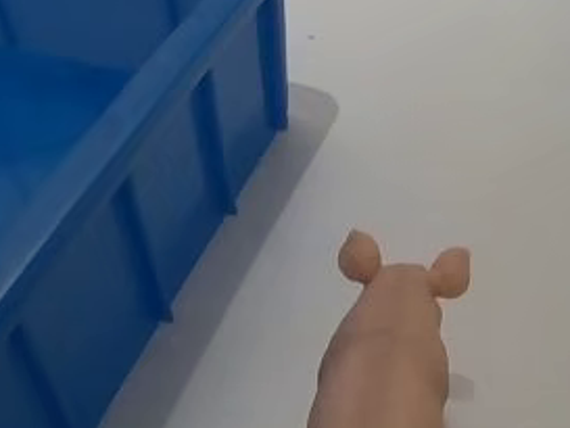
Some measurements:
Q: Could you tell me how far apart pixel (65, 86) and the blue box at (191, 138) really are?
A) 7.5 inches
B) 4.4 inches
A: B)
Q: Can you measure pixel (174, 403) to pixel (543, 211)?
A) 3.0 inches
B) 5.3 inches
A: B)
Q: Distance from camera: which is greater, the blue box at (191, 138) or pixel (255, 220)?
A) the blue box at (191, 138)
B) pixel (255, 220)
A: B)
